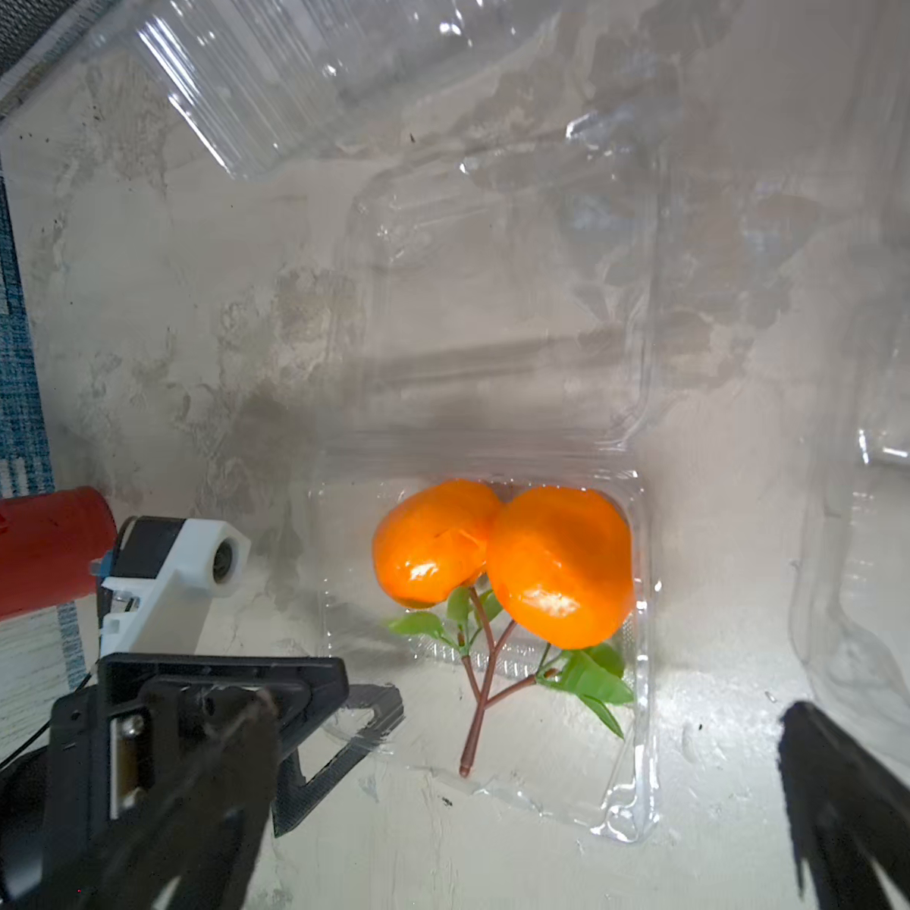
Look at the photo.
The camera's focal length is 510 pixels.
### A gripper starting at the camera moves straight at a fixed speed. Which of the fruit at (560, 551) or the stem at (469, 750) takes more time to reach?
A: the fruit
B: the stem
B

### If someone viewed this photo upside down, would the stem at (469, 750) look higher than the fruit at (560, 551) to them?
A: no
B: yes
B

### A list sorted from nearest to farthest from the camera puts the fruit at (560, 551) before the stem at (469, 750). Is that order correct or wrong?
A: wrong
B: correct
B

